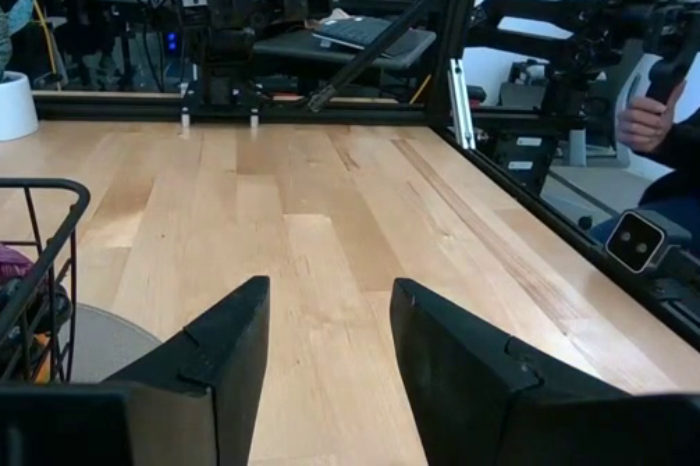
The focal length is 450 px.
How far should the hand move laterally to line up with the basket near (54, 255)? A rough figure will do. 11 cm to the left
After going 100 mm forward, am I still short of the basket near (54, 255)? No
